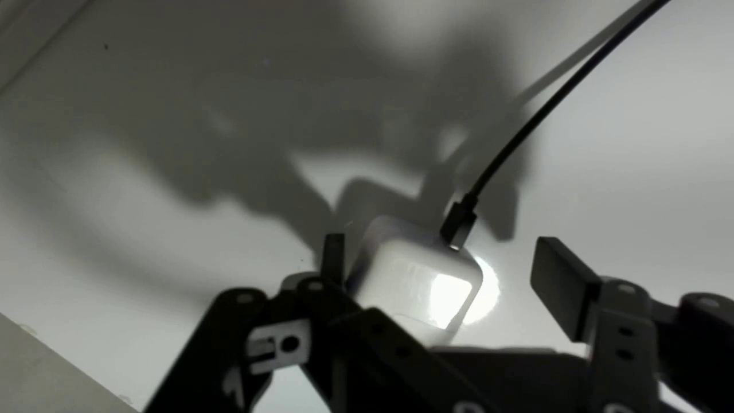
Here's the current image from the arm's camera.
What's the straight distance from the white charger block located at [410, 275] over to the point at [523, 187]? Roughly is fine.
About 68 mm.
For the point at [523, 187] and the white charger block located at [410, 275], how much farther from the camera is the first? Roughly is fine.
About 30 mm.
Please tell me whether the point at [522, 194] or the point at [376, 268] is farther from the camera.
The point at [522, 194].
